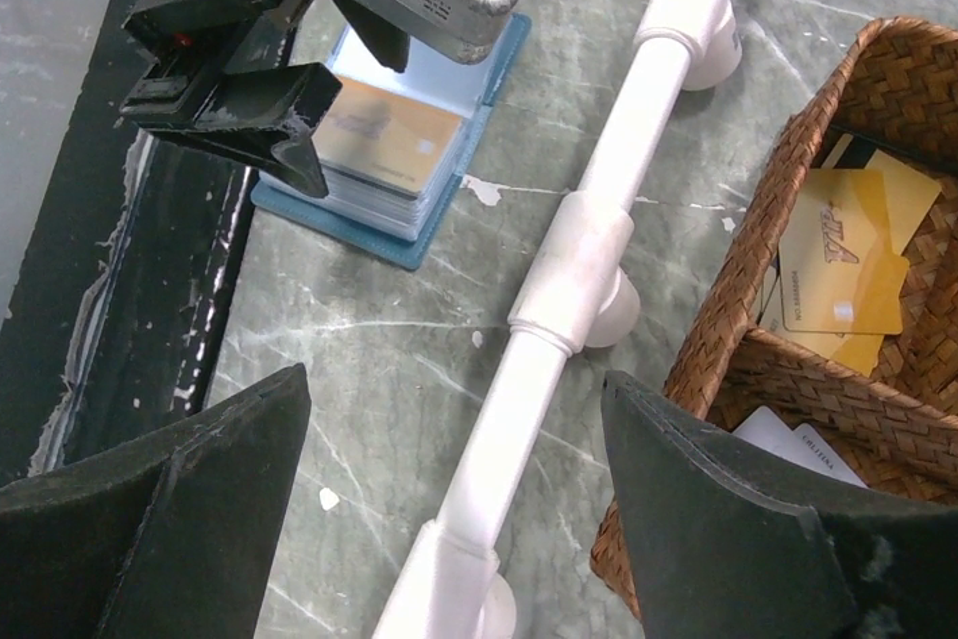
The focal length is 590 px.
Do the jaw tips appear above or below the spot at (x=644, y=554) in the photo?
Above.
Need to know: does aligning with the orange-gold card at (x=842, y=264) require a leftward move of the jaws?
no
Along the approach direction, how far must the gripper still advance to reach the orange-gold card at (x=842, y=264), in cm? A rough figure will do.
Approx. 12 cm.
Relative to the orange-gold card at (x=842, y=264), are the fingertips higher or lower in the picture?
Lower.
